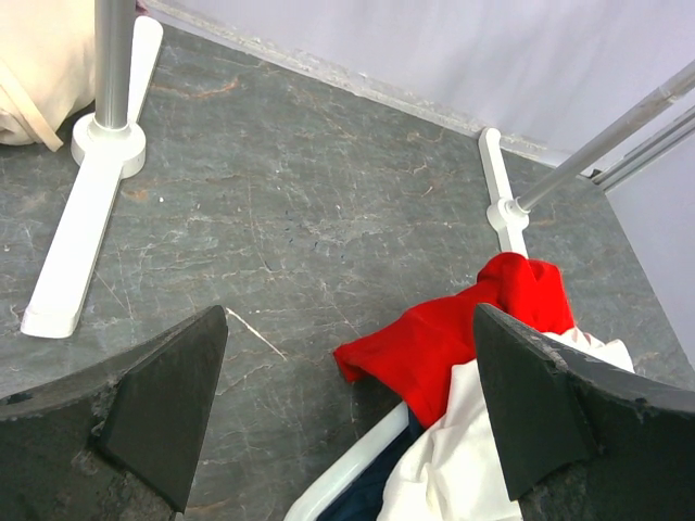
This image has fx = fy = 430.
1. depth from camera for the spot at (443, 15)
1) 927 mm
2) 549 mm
2)
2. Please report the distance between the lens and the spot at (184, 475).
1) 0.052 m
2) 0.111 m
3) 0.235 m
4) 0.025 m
2)
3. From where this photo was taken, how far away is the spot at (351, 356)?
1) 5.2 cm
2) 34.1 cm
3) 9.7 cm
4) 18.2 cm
2)
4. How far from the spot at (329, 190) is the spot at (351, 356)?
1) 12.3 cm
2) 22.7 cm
2)
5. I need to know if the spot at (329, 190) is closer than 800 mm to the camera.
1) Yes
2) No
1)
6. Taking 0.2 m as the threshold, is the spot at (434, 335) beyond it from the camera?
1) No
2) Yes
2)
